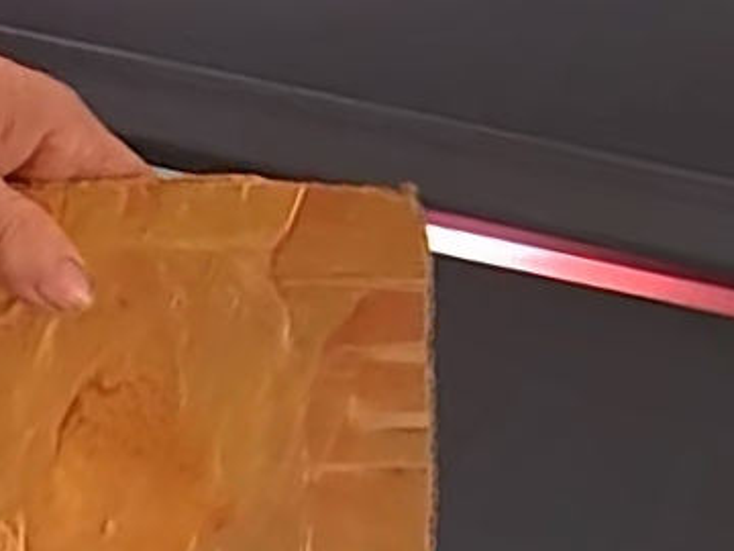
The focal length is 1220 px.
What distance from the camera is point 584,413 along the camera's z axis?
45.3 centimetres

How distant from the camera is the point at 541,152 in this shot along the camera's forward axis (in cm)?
45.5

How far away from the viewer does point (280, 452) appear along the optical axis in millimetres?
336

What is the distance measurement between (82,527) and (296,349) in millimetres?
78

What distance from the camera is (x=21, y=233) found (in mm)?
314

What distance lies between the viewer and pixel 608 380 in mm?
452

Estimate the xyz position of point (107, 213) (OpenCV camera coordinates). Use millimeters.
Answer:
(-72, -17, 334)

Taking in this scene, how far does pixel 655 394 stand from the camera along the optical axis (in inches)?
17.76

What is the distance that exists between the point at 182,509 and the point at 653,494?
0.20m

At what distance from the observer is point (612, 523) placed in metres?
0.45

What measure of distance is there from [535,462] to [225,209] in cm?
17.9

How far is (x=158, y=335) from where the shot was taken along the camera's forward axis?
335 millimetres

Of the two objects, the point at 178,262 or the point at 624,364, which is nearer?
the point at 178,262

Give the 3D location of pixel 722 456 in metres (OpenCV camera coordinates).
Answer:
(0.128, 0.065, 0.447)

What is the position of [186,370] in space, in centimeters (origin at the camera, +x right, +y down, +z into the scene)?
(-5.0, 2.6, 33.5)

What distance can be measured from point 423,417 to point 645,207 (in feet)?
0.53

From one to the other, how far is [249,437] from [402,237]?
0.228 ft

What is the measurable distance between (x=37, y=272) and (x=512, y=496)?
20.8 centimetres

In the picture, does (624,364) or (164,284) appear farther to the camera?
(624,364)

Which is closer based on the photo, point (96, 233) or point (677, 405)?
point (96, 233)

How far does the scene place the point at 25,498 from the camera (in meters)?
0.33
